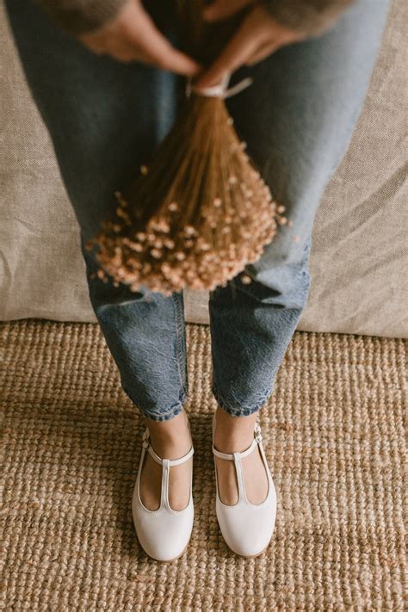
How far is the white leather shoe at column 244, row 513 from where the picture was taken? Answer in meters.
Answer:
~1.123 meters
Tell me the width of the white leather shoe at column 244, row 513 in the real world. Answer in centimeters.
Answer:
~8.0 centimeters
